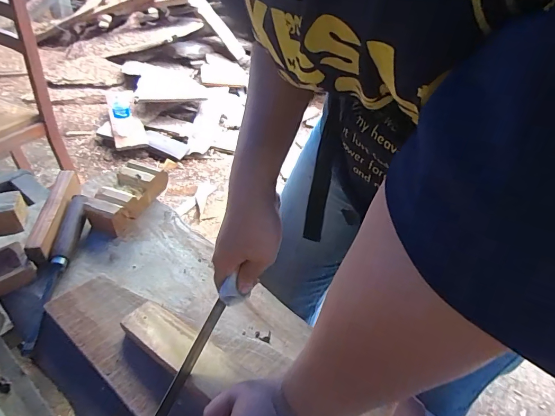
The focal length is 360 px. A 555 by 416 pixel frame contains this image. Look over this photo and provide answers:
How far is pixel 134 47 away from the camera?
2.533 meters

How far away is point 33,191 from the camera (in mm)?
739

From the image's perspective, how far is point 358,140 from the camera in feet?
1.157

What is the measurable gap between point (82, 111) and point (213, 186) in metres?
1.213

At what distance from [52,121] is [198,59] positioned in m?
1.544

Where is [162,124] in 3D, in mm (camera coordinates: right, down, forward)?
(-684, -493, 2094)

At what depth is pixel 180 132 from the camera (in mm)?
2079

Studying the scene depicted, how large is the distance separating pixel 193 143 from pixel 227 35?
1.115 meters

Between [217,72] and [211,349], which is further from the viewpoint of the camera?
[217,72]

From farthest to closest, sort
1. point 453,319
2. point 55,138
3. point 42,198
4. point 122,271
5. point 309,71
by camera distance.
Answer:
point 55,138 > point 42,198 > point 122,271 > point 309,71 > point 453,319

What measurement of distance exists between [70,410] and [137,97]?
2.102m

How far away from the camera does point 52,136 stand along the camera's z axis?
1.322 meters

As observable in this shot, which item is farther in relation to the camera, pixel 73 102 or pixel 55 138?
pixel 73 102

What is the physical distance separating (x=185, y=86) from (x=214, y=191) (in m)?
1.013

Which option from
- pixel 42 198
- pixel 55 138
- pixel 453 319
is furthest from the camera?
pixel 55 138

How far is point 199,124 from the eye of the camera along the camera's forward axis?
2136 mm

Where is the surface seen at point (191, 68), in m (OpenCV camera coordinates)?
(-0.612, -0.984, 2.520)

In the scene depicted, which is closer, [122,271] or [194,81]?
[122,271]

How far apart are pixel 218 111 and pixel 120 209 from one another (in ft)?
5.955

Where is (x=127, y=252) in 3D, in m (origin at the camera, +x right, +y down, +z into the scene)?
(-0.235, 0.070, 0.547)

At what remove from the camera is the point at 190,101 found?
7.660 feet

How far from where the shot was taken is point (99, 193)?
0.576 m

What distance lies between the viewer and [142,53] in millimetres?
2512
